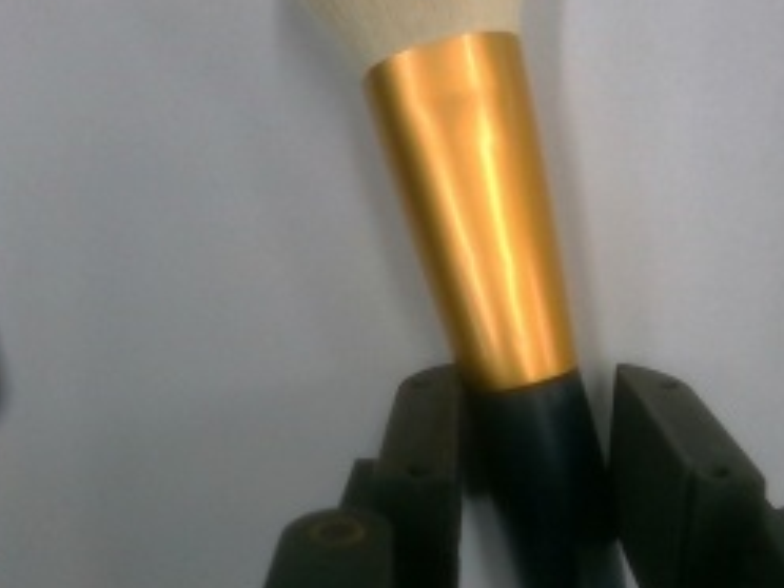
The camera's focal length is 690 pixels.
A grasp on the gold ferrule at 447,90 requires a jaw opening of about 1.9 cm.
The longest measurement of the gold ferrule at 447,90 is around 4.4 cm.
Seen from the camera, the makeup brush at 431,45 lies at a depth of 8.5 cm.
